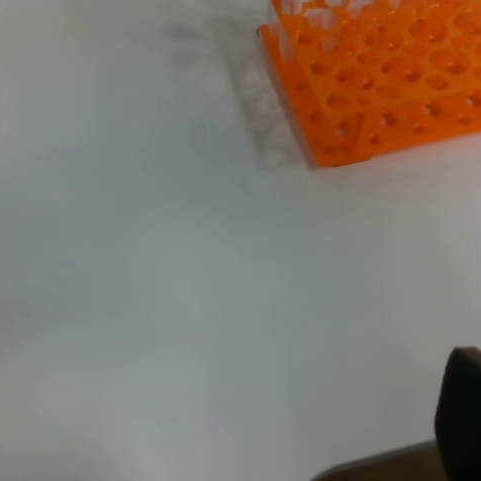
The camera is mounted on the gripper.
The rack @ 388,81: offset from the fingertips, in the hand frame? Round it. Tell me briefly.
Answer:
Approximately 15 cm right, 1 cm up and 37 cm forward.
